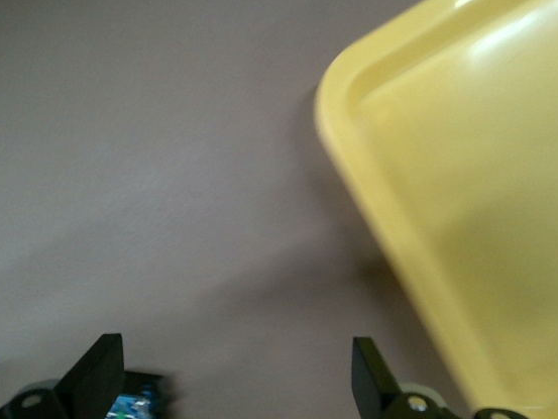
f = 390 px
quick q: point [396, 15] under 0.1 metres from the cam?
no
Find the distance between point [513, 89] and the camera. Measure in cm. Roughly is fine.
23 centimetres
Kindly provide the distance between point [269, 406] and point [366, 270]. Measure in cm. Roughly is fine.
11 centimetres
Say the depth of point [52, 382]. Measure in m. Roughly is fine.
0.27 metres
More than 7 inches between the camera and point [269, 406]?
yes
